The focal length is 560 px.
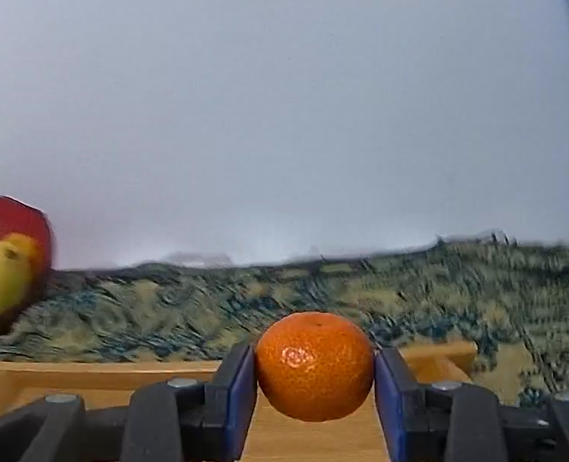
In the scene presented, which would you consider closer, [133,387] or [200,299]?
[133,387]

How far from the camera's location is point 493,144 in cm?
65.5

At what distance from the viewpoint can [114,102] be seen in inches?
27.64

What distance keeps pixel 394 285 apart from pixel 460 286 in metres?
0.065

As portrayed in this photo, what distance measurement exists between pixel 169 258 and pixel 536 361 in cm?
51.8

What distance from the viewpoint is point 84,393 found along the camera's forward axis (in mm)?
391

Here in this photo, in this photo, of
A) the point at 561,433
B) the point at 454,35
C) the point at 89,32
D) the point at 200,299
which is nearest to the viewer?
the point at 561,433

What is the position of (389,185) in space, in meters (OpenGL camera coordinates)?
(0.130, 0.056, -0.690)

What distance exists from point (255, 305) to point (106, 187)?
0.333 m

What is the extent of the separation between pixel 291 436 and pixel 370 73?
459 mm

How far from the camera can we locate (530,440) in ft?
0.276

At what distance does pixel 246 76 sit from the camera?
0.669m

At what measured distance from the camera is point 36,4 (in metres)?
0.670

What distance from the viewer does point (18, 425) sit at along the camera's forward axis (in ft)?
0.264

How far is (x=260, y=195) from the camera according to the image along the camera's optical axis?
71.7cm

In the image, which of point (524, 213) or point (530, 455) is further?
point (524, 213)

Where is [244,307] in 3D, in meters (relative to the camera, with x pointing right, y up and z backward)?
(-0.038, -0.072, -0.522)
